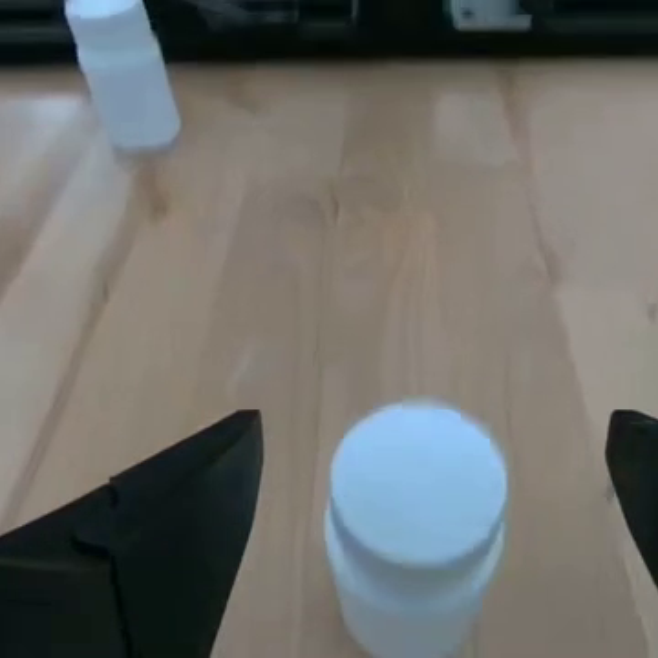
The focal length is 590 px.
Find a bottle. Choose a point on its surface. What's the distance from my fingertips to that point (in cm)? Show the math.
Where the fingertips would meet: at (432, 432), depth ≈ 10.9 cm
Bottle: at (119, 53), depth ≈ 28.2 cm
Ahead = object depth − fingertip depth = 28.2 − 10.9 = 17.3 cm
Right of the fingertips ≈ -13.3 cm
Down from the fingertips ≈ -15.2 cm
Total distance = √(ahead² + right² + down²) = √(17.3² + (-13.3)² + (-15.2)²) = 26.6 cm
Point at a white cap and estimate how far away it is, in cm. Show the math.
Pixel: (419, 468)
Edge pixels: (331, 485), (507, 485)
Apparent span = 507 − 331 = 176 px
Actual span ≈ 3.4 cm
Distance = focal length × actual span / apparent span = 590 × 3.4 / 176 = 11.4 cm
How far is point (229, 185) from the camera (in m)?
0.301
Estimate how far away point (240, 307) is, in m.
0.245
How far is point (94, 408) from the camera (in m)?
0.213
